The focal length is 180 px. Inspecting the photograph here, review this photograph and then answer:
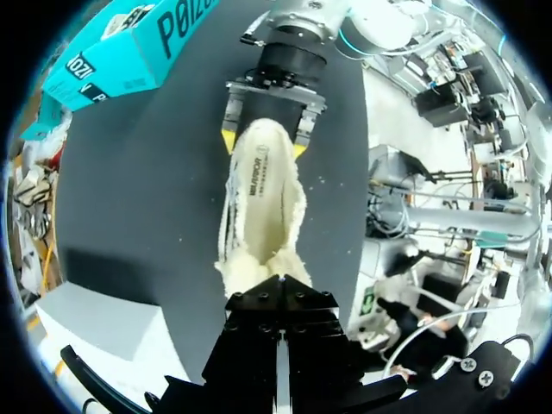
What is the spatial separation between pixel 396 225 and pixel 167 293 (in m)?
1.096

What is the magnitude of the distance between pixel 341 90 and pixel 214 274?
1.414 feet

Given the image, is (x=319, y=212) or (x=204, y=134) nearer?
(x=204, y=134)

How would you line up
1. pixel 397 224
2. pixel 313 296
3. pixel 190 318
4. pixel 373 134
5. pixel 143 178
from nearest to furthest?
pixel 313 296
pixel 143 178
pixel 190 318
pixel 397 224
pixel 373 134

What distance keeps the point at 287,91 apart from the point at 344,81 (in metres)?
0.225

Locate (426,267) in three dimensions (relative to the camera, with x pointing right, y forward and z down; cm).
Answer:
(162.3, 147.8, 62.6)

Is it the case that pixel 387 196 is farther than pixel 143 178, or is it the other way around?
pixel 387 196

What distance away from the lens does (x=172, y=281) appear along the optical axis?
0.775 ft

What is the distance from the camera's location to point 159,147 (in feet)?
0.729

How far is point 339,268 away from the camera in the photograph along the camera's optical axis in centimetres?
32.4

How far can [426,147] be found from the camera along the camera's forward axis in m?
1.543

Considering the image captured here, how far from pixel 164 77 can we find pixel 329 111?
0.318 m

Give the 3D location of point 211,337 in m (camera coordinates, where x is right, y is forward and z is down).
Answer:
(-0.125, 0.255, 0.228)

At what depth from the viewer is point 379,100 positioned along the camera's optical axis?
1.280 metres

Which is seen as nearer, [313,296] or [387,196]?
[313,296]

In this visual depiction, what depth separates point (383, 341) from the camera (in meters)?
1.111

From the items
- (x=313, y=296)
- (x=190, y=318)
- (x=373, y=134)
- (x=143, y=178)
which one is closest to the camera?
(x=313, y=296)

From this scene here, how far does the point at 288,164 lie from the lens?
0.230 metres

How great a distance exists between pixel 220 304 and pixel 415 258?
1116 millimetres

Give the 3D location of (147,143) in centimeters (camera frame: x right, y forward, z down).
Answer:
(-20.8, 21.5, -10.7)

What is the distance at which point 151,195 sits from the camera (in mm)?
224

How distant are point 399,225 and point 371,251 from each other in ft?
0.764

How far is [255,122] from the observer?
0.220 m
